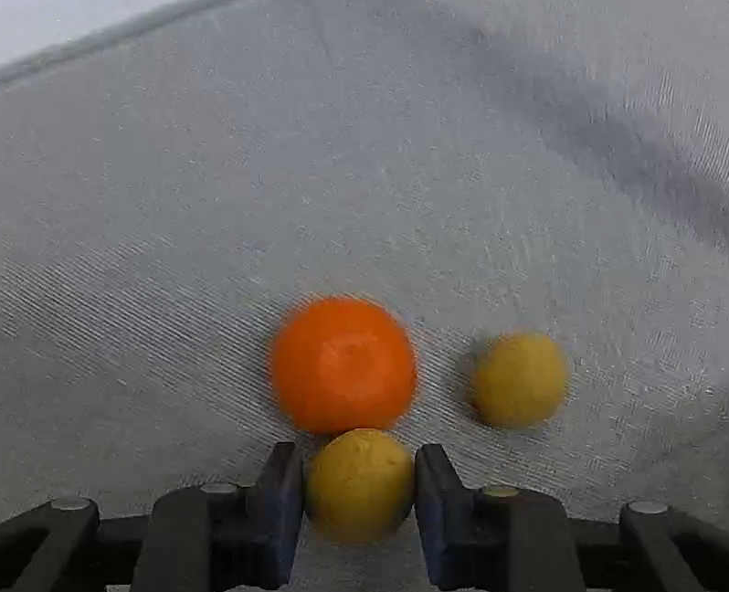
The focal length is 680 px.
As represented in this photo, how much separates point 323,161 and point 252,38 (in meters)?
0.055

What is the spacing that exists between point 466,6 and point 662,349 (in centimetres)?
13.4

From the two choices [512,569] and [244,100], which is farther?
[244,100]

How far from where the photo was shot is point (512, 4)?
22.6 centimetres

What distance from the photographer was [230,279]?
187 mm

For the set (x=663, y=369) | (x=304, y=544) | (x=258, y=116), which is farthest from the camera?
(x=258, y=116)

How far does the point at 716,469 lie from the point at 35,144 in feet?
0.765

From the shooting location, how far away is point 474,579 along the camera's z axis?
9.9cm

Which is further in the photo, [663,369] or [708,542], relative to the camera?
[663,369]

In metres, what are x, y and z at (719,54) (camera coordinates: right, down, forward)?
(0.143, -0.097, 0.235)

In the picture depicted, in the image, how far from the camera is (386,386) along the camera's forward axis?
162mm

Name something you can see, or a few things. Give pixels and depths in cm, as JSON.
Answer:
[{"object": "small yellow fruit", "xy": [359, 485], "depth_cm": 13.0}, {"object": "orange", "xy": [342, 364], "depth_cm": 16.1}]

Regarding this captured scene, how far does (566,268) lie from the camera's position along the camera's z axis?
19.3 cm

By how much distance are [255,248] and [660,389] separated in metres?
0.123

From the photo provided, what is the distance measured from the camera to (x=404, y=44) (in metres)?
0.218

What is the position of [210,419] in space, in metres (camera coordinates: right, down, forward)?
(-0.040, 0.032, 0.173)

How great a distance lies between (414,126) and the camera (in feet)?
0.682

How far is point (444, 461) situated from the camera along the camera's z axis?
5.13 inches
